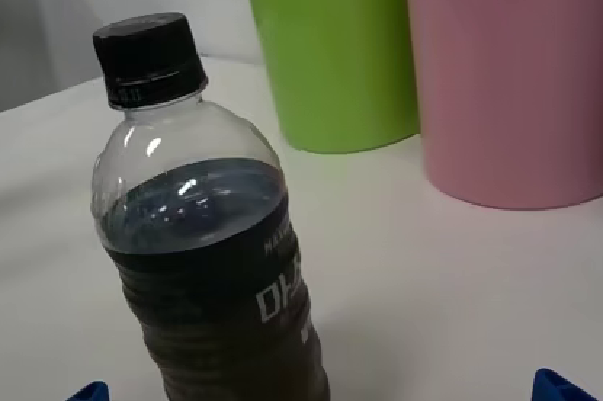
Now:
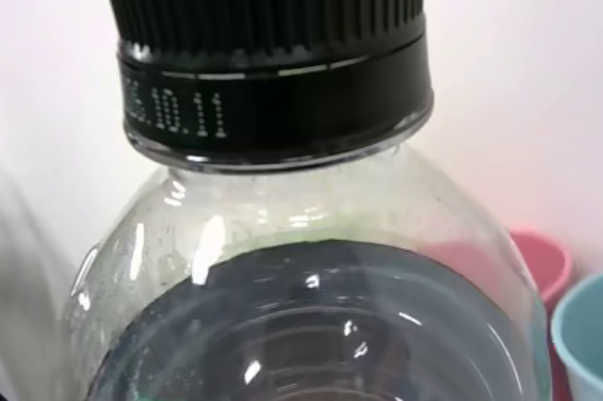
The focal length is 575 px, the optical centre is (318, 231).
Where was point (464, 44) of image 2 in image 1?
out of view
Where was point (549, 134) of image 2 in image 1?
out of view
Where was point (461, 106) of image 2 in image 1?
out of view
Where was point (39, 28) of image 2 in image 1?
out of view
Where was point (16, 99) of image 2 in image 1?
out of view
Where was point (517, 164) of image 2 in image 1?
out of view
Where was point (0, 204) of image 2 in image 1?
out of view
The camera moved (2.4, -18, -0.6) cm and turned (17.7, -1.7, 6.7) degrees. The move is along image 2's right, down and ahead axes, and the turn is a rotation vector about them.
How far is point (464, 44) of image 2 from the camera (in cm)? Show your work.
In image 1: out of view, so can't triangulate
Estimated depth ≈ 40.7 cm
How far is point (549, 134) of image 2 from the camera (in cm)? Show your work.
In image 1: out of view, so can't triangulate
Estimated depth ≈ 38.8 cm
